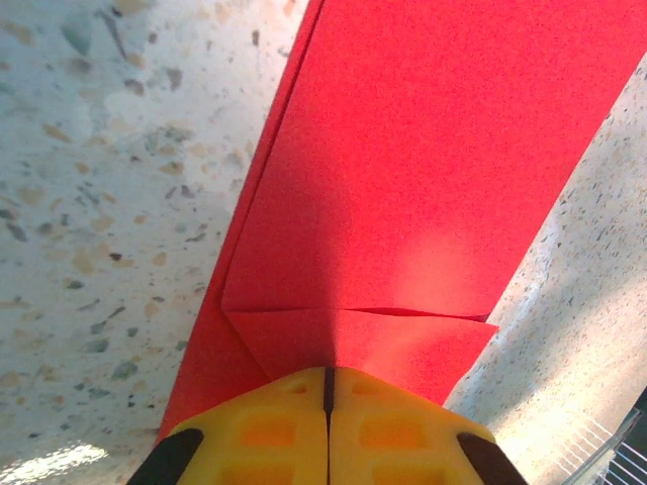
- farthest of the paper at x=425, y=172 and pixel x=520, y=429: pixel x=520, y=429
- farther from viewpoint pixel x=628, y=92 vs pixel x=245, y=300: pixel x=628, y=92
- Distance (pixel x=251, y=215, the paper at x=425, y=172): 40 millimeters
